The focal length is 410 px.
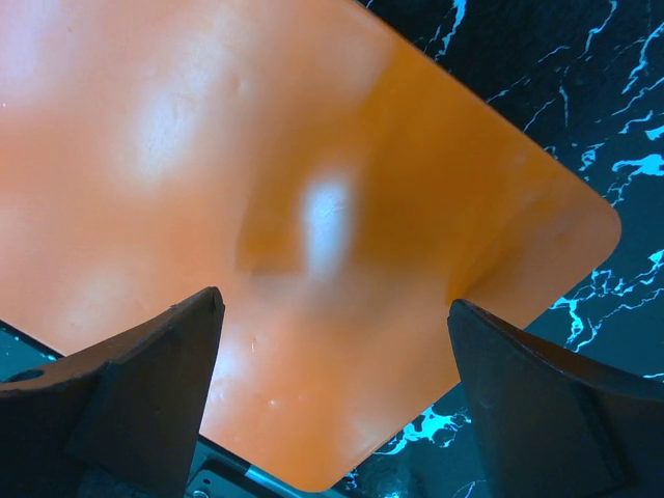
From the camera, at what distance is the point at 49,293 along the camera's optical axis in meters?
0.18

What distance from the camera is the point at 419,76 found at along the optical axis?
0.12 m

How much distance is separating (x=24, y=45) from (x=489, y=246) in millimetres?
172

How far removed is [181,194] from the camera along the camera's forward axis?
0.496 feet

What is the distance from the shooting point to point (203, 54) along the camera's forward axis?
129 millimetres

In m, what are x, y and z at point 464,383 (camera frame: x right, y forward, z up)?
(0.041, 0.130, -0.042)

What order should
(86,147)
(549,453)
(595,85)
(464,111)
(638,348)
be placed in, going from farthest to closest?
1. (638,348)
2. (595,85)
3. (86,147)
4. (464,111)
5. (549,453)

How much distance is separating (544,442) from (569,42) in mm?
163

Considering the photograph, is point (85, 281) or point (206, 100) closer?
point (206, 100)

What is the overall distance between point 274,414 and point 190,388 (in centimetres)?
8.4

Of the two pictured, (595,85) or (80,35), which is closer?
(80,35)

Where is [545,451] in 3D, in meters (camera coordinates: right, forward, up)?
(0.041, 0.079, -0.039)

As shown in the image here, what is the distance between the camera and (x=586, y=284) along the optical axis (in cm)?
21.1

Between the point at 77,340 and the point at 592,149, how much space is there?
0.834ft

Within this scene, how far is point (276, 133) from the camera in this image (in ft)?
0.45

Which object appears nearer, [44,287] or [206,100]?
[206,100]

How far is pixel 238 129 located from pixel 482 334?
10.2 centimetres

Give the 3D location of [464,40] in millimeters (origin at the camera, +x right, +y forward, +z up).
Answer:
(55, 174, 92)

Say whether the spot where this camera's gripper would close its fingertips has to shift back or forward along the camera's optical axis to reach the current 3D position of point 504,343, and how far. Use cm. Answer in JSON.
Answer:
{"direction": "back", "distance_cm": 5.1}

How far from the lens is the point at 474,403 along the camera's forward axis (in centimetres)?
12.0

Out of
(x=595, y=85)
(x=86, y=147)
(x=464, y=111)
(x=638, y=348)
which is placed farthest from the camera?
(x=638, y=348)

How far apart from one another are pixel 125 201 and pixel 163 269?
0.03 metres

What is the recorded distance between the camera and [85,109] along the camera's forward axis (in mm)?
142

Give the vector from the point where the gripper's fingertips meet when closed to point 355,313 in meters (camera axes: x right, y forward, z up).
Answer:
(0.009, 0.012, -0.005)

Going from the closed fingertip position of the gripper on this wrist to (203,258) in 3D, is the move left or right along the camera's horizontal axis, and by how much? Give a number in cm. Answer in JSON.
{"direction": "left", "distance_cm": 5.1}

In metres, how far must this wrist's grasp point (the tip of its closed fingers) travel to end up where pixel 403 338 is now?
0.04

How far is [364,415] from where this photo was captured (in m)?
0.18
